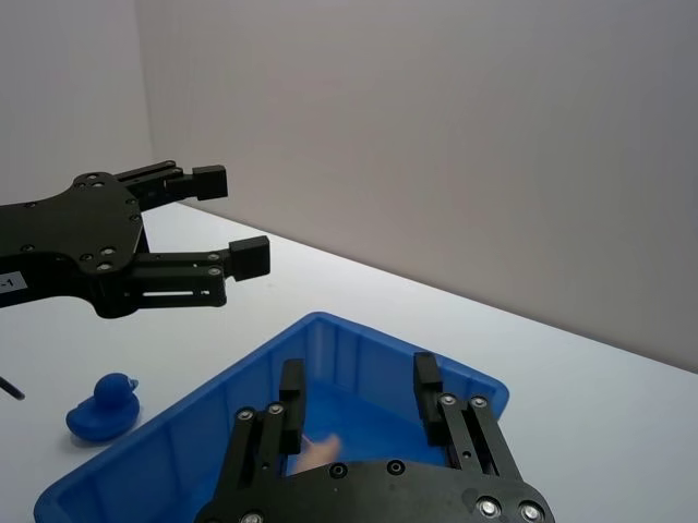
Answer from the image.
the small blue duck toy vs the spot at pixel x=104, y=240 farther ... the small blue duck toy
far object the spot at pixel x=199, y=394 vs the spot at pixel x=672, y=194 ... the spot at pixel x=672, y=194
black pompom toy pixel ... no black pompom toy in view
